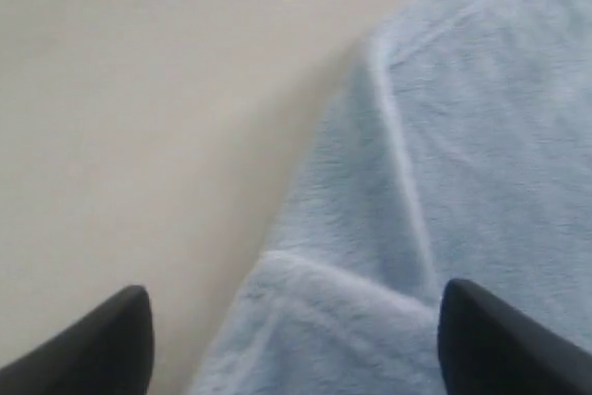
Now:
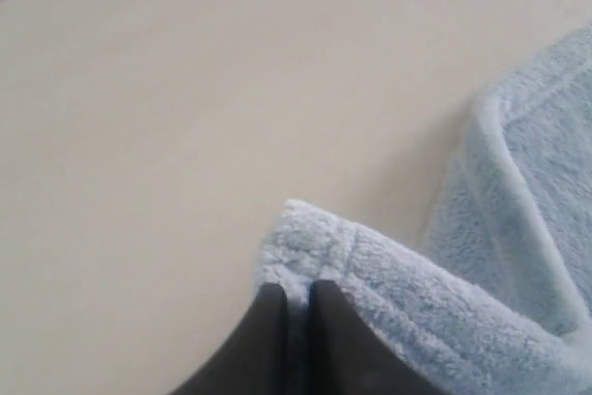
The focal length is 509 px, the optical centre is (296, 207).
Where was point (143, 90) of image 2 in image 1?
out of view
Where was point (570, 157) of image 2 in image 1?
[444, 98]
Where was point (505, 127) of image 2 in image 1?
[382, 66]
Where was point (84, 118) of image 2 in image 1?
out of view
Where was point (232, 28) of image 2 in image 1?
out of view
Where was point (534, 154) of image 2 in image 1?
[409, 95]
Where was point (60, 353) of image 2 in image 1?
out of view
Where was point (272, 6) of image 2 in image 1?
out of view
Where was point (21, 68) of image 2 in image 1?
out of view
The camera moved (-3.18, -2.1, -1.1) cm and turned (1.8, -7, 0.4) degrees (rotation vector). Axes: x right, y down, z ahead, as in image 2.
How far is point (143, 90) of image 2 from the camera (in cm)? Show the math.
Same point in image 1: out of view, so can't triangulate
Estimated depth ≈ 24.7 cm
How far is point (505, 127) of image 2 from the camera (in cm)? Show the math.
Same point in image 1: (382, 66)
Lens distortion: small
Corrected for the turn = (382, 66) rotated by (-1.8, 7, -0.4) degrees = (446, 79)
Shift in x = 446 − 505 = -59 px
Pixels from centre = 446 − 296 = 150 px
Depth = (focal length × move right − pixels from centre × move ahead) / shift = (509 × (-3.18) − 150 × (-1.1)) / (-59) = (-1618.62 − (-165)) / (-59) = -1453.62 / (-59) = 24.6 cm
